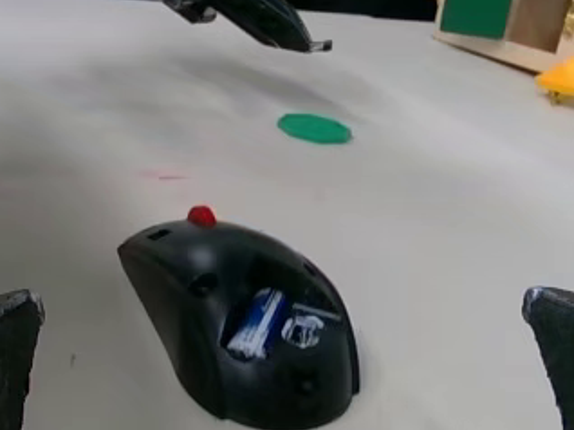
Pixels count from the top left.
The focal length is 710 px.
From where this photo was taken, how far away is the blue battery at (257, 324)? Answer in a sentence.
The blue battery at (257, 324) appears at a camera distance of 220 mm.

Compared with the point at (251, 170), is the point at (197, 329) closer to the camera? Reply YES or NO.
YES

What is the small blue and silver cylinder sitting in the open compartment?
A battery

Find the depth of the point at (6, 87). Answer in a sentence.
From the viewpoint of this photo, the point at (6, 87) is 451 mm away.

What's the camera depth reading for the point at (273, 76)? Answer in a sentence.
By my estimate, the point at (273, 76) is 593 mm from the camera.

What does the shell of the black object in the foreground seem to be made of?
Black plastic

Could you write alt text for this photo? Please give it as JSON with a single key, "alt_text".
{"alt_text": "An upturned black computer mouse with a battery showing in its open compartment, lying on a white surface near a flat green disk, with dark gripper tips at the edges."}

